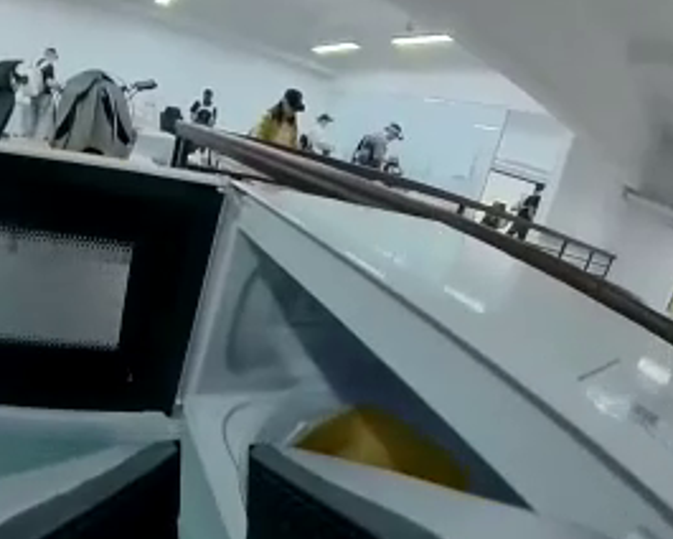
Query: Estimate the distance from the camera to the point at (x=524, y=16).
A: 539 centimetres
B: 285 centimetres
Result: B
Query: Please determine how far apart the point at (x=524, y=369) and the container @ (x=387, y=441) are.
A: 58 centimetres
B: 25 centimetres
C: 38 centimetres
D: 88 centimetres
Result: B
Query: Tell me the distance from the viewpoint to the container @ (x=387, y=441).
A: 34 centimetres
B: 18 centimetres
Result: A
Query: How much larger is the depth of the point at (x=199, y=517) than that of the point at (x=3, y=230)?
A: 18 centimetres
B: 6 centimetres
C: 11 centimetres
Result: B
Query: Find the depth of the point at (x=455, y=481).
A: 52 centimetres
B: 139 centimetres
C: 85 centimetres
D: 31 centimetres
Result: D
